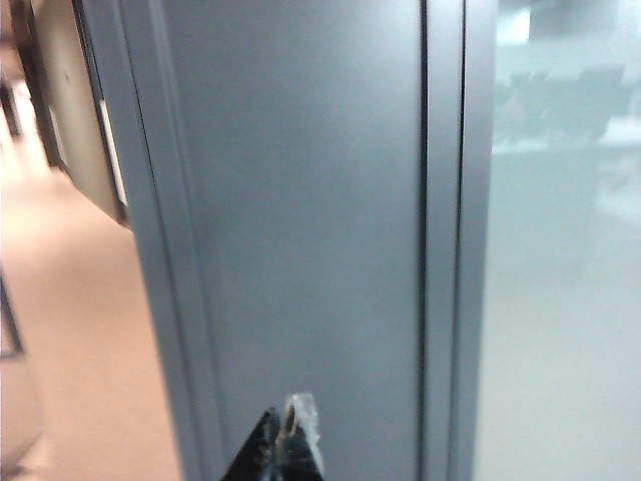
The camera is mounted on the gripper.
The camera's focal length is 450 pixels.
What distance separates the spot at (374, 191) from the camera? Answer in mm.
About 397 mm.
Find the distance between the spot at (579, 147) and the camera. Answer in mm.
About 412 mm.
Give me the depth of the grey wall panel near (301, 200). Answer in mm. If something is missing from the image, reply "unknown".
About 397 mm.
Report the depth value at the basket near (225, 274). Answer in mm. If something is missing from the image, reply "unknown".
unknown
